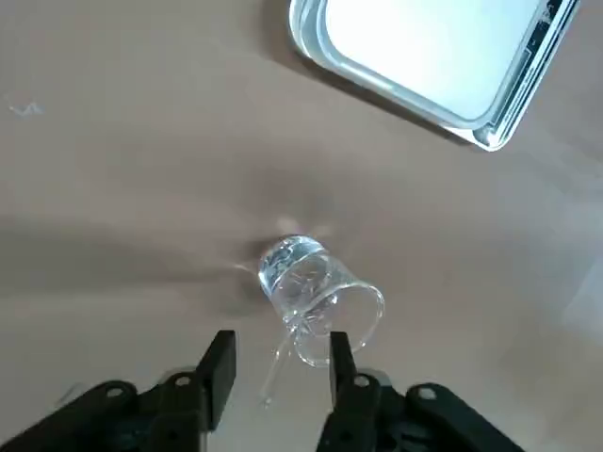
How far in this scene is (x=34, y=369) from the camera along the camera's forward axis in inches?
8.46

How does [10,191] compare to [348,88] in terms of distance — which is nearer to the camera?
[10,191]

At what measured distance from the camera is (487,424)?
0.291ft

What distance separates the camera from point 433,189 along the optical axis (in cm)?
30.1

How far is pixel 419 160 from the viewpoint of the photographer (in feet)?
0.925

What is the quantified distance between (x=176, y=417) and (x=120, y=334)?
0.172 metres

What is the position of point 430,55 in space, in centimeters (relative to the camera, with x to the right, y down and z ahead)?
(7.2, -10.0, 20.7)

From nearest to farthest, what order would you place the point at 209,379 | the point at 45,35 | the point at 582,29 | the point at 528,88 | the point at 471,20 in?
the point at 209,379 → the point at 45,35 → the point at 471,20 → the point at 528,88 → the point at 582,29

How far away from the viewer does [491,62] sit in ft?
0.746

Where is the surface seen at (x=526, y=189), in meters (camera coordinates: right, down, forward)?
(0.219, -0.041, 0.357)

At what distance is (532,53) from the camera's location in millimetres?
259

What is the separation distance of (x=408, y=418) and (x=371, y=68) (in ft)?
0.553

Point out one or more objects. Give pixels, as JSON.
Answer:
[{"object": "thin glass rod", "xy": [279, 363]}, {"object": "small beaker", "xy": [317, 292]}]

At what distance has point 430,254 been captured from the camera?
0.331 m

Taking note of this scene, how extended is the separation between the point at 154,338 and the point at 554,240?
0.431 m

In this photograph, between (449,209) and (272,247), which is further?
(449,209)

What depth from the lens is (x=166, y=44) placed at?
180 mm

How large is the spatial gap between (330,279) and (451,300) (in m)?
0.203
